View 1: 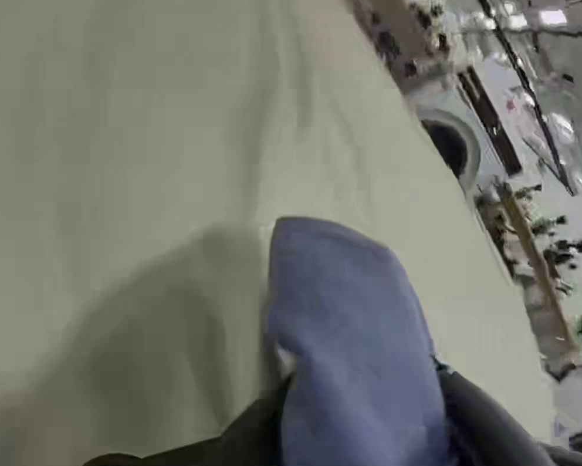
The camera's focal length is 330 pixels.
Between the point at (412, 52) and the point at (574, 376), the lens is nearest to the point at (412, 52).
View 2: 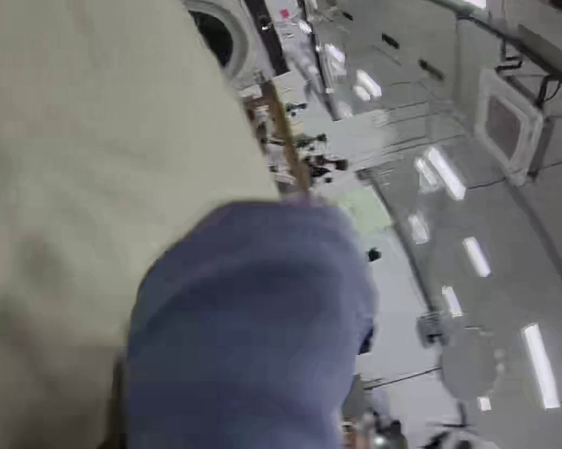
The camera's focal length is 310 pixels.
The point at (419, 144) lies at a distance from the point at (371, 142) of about 1.35 m.
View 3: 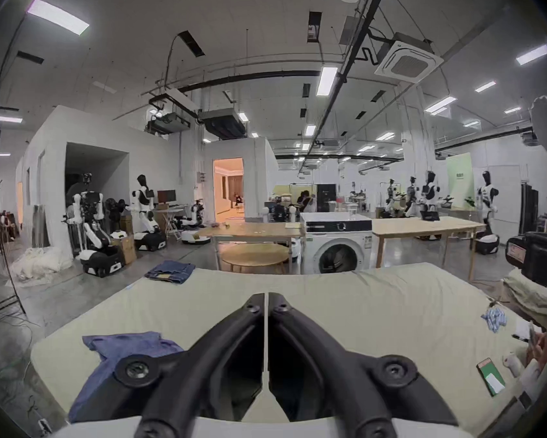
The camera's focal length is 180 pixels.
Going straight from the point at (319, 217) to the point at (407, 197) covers 4.78 m.
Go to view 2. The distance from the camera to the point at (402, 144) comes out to 7.18 m.
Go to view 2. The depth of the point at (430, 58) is 6.89 m.
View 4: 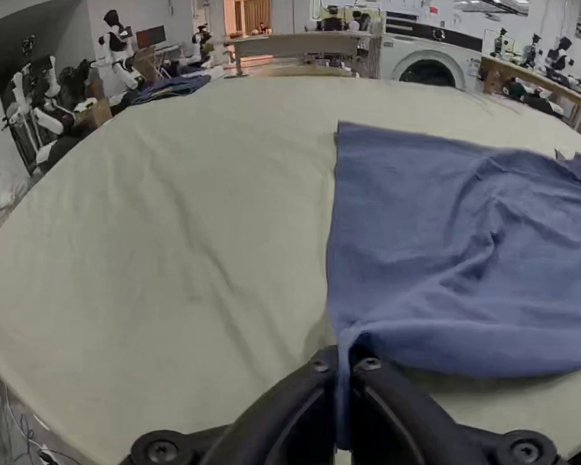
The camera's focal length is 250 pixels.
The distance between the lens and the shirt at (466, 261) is 0.20 m.
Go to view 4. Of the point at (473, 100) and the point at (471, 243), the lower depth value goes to the point at (471, 243).
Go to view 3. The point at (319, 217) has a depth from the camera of 1.61 m.
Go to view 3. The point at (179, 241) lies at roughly 3.93 m from the camera.
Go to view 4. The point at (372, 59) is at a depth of 1.18 m.
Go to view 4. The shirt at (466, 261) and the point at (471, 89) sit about 1.50 m from each other.
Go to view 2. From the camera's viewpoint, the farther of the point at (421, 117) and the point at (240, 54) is the point at (421, 117).
